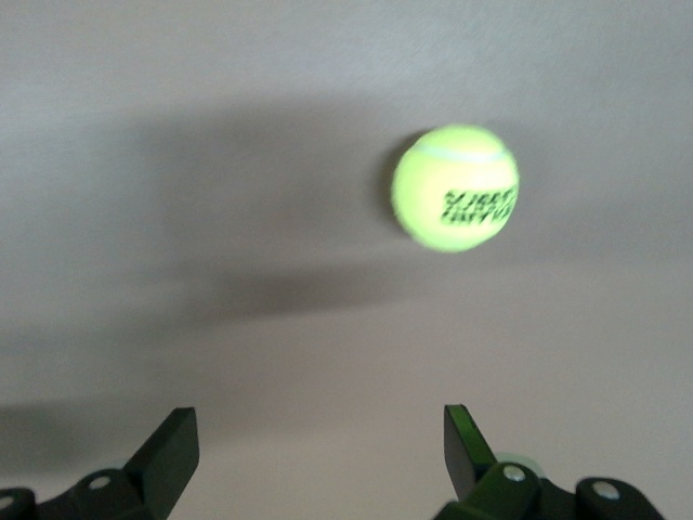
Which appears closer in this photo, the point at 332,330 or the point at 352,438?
the point at 332,330

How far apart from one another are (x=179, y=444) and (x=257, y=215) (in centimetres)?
16.7

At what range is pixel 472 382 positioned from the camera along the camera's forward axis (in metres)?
0.33

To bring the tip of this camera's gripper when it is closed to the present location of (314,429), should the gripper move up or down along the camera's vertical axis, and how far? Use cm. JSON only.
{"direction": "down", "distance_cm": 7.6}

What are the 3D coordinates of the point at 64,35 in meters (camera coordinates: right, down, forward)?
(-0.161, -0.128, 0.234)

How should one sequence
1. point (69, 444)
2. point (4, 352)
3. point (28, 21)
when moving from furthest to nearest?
point (69, 444), point (4, 352), point (28, 21)

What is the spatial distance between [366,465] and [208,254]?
0.22 m

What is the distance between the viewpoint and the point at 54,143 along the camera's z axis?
25.5 cm

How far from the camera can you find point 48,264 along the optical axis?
284 millimetres

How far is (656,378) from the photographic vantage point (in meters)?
0.33

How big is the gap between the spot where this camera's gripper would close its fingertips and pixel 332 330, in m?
0.14

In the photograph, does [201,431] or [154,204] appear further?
[201,431]

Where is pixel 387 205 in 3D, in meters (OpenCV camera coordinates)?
(0.025, -0.037, 0.273)

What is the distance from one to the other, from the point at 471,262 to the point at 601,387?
0.517ft

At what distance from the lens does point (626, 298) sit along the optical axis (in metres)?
0.30

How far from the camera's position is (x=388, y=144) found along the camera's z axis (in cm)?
25.9

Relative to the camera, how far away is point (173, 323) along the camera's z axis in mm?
302

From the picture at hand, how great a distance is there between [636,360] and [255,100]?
13.19 inches

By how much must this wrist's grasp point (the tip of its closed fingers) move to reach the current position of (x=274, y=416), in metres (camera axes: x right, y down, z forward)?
(-0.049, 0.064, 0.170)

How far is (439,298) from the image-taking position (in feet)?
0.98

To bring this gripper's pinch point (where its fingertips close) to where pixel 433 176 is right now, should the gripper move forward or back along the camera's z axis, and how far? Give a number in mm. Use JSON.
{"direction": "forward", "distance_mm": 48}

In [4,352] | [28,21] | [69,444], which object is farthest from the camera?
[69,444]

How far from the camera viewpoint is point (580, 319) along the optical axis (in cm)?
30.6

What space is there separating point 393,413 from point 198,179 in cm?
22.8

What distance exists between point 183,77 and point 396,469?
336 mm

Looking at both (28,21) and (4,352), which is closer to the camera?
(28,21)

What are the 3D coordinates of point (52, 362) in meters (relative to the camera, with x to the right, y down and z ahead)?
(-0.223, 0.076, 0.312)
